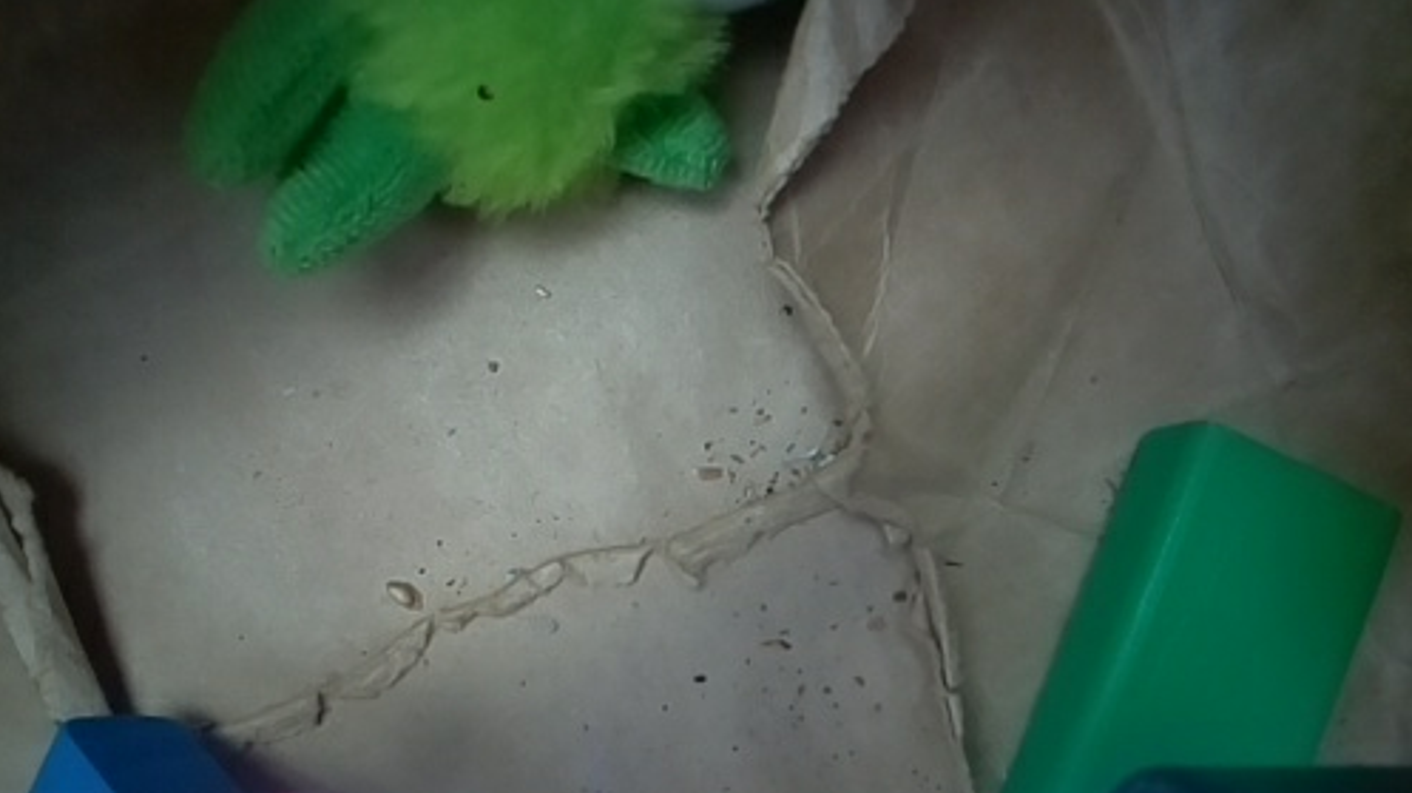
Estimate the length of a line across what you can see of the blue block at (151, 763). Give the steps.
Real size ≈ 2.3 cm
Edge pixels: (44, 763), (217, 763)
Size in the image = 217 − 44 = 173 px
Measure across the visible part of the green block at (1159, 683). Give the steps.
Real size ≈ 4.0 cm
Edge pixels: (1061, 644), (1318, 746)
Size in the image = √((1318 − 1061)² + (746 − 644)²) = 277 px
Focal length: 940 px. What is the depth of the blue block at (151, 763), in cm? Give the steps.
Depth = focal length × real size / size in the image = 940 × 2.3 / 173 = 12.5 cm
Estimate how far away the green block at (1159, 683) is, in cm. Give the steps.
Depth = focal length × real size / size in the image = 940 × 4.0 / 277 = 13.6 cm
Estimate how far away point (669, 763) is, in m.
0.151
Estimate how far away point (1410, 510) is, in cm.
15.2
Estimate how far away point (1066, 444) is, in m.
0.153
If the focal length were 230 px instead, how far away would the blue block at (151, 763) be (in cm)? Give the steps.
Depth = focal length × real size / size in the image = 230 × 2.3 / 173 = 3.1 cm
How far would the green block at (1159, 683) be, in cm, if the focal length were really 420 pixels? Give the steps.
Depth = focal length × real size / size in the image = 420 × 4.0 / 277 = 6.1 cm
